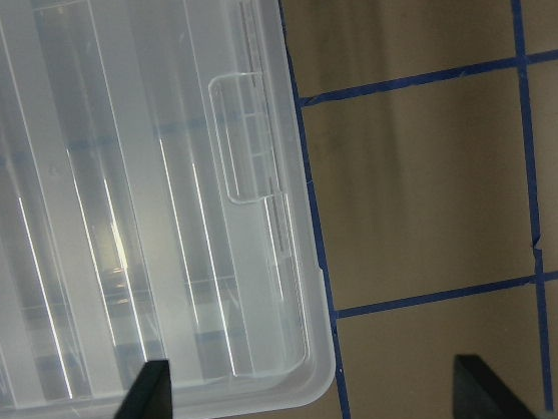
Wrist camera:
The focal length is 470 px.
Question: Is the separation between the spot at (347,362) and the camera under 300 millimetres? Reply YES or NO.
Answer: NO

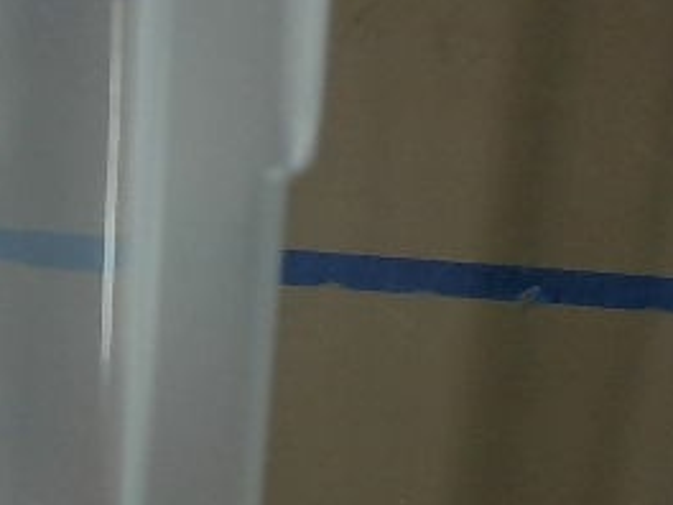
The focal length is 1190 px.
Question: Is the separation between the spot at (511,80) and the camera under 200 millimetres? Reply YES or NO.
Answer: NO

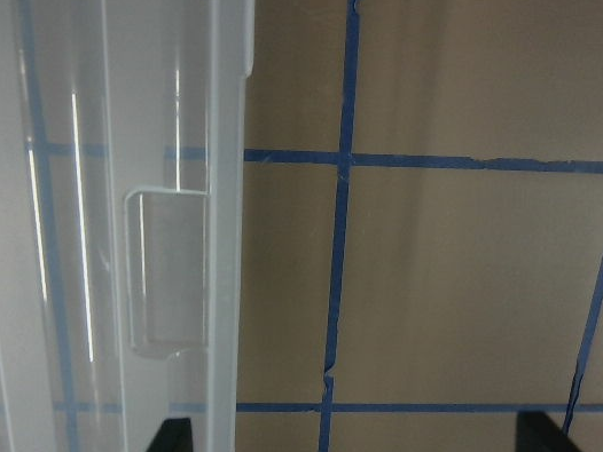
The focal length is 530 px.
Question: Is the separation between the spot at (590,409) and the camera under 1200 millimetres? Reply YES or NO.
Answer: YES

